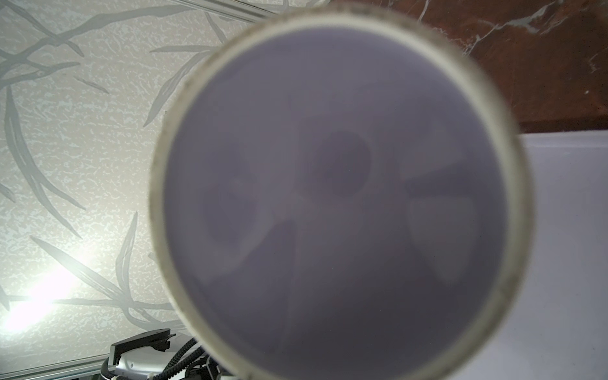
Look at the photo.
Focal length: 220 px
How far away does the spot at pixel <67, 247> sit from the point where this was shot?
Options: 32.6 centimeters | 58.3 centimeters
58.3 centimeters
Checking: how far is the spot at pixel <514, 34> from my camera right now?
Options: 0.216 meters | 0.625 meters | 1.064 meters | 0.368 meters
0.216 meters
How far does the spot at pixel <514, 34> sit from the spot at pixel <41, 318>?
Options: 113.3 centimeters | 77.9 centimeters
113.3 centimeters
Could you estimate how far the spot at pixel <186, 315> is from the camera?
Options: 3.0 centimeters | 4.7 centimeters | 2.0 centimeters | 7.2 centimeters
7.2 centimeters
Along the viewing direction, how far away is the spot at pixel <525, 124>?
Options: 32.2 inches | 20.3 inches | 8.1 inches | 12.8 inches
8.1 inches
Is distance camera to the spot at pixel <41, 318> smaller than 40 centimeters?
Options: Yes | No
No
